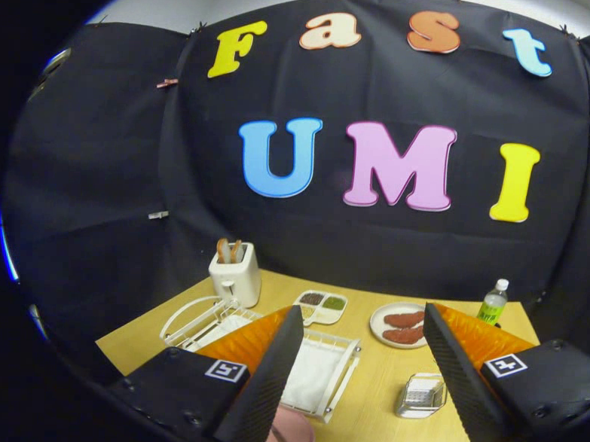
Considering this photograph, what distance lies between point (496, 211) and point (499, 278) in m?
0.304

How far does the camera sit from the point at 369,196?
76.5cm

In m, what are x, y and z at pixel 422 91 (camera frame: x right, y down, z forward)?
(0.365, -0.468, 0.590)

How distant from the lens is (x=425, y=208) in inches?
27.65

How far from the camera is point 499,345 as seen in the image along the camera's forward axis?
0.215ft

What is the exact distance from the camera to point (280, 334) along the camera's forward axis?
115mm

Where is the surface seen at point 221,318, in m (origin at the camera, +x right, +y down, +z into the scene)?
(-0.229, 0.314, 0.645)

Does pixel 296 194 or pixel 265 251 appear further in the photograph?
pixel 265 251

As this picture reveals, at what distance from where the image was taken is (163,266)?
1.088m

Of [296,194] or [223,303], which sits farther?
[296,194]

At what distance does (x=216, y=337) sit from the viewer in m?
0.572

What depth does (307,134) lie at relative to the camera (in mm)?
780

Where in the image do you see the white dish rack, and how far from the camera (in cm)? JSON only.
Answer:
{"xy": [319, 375], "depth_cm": 43.5}

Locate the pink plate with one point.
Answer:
(290, 436)

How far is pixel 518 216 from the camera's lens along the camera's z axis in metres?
0.569

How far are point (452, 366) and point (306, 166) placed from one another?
0.797 meters

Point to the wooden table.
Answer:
[373, 420]

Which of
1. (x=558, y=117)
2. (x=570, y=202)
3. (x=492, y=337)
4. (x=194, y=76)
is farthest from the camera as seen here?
(x=194, y=76)

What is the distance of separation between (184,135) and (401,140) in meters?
0.955

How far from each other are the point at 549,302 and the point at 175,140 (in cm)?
188.5
